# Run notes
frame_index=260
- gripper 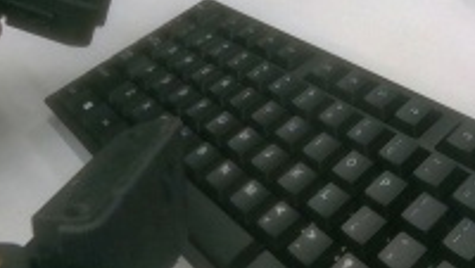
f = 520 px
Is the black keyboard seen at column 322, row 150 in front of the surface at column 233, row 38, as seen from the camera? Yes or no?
Yes.

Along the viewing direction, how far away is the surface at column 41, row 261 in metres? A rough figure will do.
0.07 m.

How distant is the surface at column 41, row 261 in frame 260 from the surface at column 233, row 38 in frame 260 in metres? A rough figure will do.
0.26 m.

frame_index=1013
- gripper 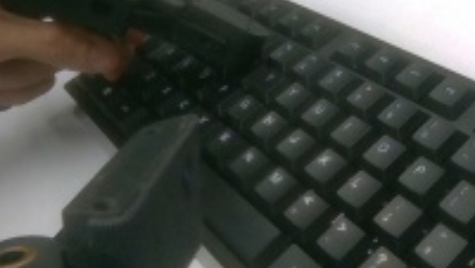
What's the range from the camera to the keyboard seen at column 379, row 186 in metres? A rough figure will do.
0.19 m.

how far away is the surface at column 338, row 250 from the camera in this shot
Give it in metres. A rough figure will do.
0.18 m.

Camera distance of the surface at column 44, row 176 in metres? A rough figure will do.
0.29 m.

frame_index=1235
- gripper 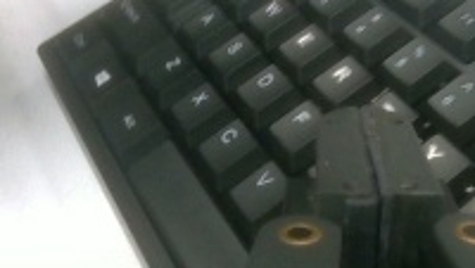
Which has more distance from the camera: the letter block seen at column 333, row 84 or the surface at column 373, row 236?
The letter block seen at column 333, row 84.

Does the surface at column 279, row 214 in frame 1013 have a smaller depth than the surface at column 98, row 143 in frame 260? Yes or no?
Yes.

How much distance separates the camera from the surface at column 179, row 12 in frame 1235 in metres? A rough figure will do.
0.19 m.

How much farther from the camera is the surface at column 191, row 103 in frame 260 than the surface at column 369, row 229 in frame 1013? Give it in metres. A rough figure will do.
0.10 m.

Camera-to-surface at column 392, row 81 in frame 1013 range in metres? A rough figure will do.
0.22 m.

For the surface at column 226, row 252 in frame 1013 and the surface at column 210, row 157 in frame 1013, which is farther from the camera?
The surface at column 210, row 157 in frame 1013.

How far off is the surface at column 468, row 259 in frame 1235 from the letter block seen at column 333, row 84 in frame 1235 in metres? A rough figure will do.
0.09 m.

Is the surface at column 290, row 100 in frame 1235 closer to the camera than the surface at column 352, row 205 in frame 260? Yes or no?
Yes.

